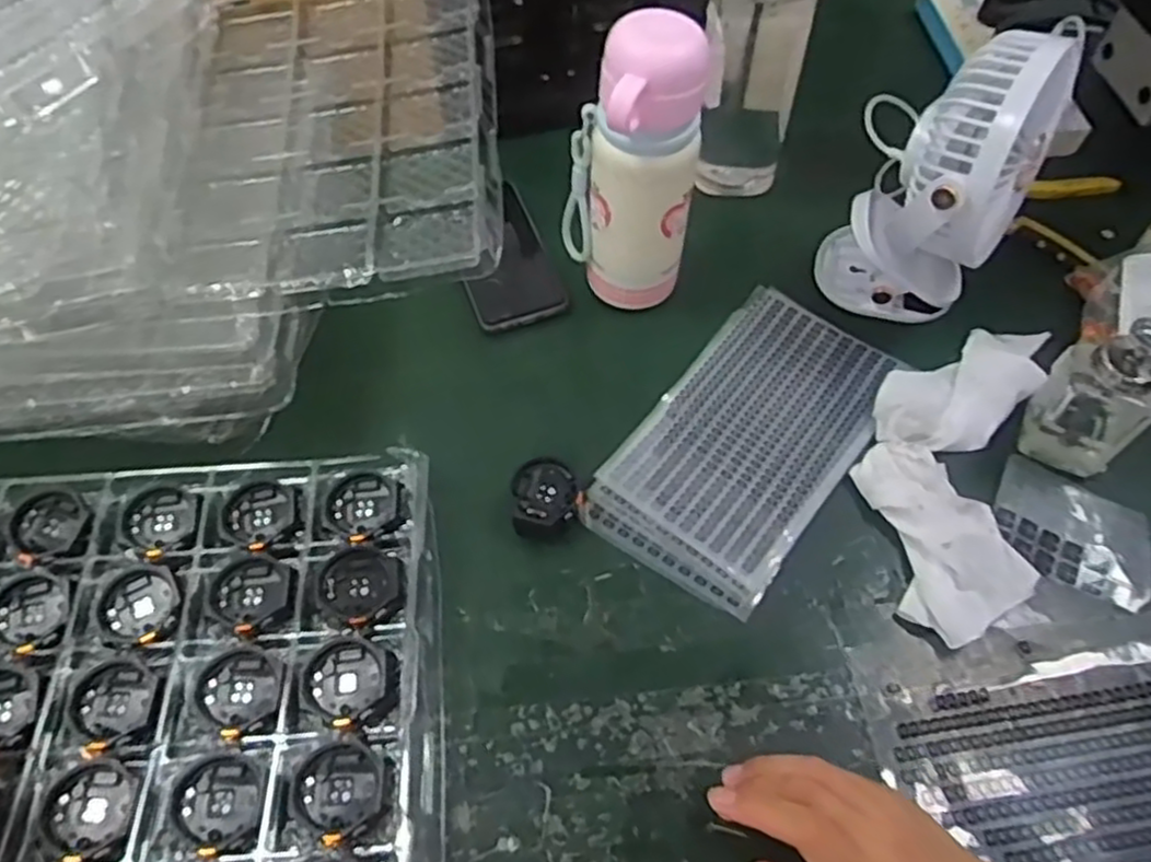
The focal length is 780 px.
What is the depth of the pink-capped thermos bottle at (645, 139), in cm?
55.5
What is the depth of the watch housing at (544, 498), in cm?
53.2
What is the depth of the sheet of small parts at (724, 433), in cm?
56.4
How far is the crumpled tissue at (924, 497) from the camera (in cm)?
53.9
